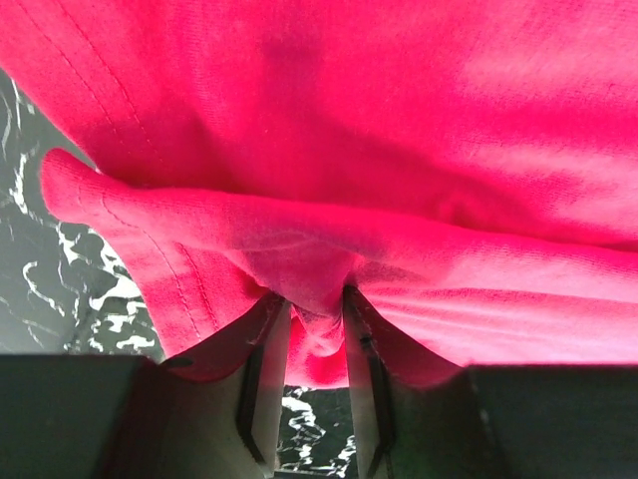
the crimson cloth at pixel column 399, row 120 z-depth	0.10 m
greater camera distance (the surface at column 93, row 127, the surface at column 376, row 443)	The surface at column 93, row 127
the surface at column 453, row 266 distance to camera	0.11 m
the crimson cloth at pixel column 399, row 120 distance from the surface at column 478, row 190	0.03 m
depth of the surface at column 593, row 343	0.15 m
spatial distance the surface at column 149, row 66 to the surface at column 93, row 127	0.02 m
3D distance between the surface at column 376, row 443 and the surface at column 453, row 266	0.06 m
